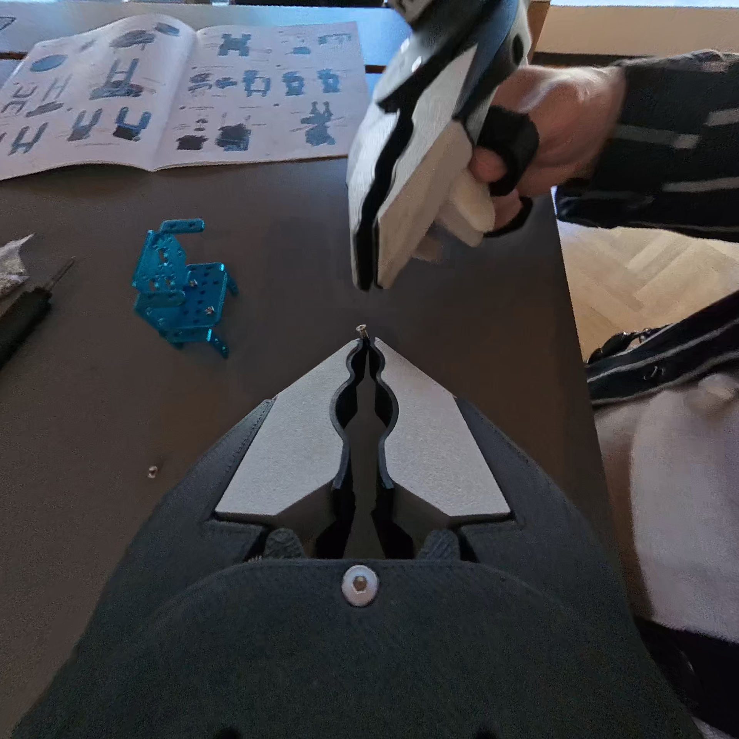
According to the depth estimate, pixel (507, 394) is 19 centimetres from the camera.
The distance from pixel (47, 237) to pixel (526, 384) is 38 centimetres.
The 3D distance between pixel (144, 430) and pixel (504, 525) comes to 20 centimetres.
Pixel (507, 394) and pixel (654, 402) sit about 8 centimetres from each other.
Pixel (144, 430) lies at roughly 18 centimetres from the camera.
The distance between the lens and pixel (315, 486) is 7 centimetres.
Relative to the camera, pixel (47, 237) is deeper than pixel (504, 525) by 19 centimetres.
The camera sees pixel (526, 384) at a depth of 19 centimetres.
